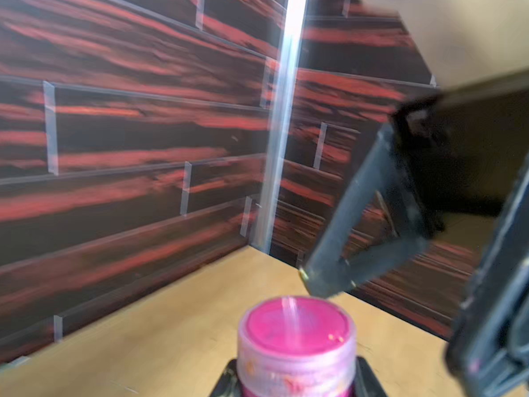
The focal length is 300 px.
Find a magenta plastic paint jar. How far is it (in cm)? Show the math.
Pixel: (296, 354)
Opposite edges: (240, 380), (352, 380)
Size in pixels = 352 - 240 = 112 px
Actual size ≈ 2.8 cm
Distance from the camera = focal length × actual size / size in pixels = 300 × 2.8 / 112 = 7.5 cm
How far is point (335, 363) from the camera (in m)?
0.071
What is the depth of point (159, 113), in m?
0.500
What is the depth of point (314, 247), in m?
0.121
